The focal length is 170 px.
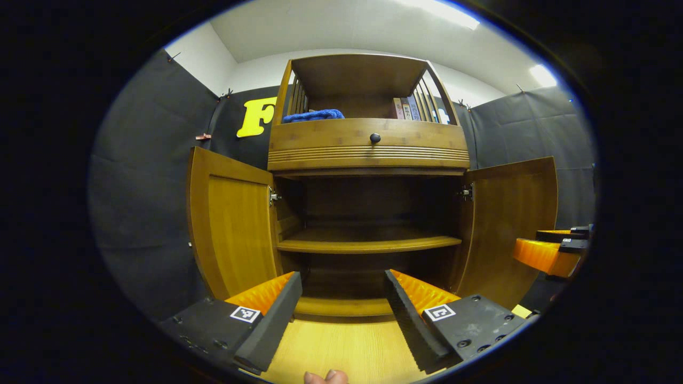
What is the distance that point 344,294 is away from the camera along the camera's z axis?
56.5 cm

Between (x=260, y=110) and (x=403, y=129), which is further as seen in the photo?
(x=260, y=110)

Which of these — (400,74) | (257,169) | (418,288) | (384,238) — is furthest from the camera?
(400,74)

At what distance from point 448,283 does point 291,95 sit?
0.974 meters

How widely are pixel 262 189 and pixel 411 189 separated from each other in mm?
616

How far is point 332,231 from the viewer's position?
61.9 centimetres

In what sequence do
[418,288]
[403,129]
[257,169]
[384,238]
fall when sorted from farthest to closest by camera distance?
[384,238] > [403,129] > [257,169] > [418,288]

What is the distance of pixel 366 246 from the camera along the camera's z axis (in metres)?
0.419

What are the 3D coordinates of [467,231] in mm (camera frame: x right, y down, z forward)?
(341, 111, 358)

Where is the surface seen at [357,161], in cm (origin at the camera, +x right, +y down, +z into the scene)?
(4.2, -9.3, 40.7)

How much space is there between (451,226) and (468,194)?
5.74 inches

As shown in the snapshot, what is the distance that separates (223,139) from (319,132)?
0.810 meters

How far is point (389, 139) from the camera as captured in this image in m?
0.401

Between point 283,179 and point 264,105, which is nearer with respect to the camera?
point 283,179

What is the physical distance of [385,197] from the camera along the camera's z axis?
2.406 feet

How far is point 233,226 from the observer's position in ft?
0.787

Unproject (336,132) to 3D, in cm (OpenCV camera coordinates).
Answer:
(-1.1, -18.4, 41.2)

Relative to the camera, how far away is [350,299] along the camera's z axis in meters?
0.528

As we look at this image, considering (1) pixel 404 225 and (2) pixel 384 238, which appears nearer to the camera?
(2) pixel 384 238

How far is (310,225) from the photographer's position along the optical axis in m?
0.749

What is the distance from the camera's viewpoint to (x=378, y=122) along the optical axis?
1.325 ft

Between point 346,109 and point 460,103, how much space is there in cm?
100.3

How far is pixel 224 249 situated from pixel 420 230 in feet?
1.885
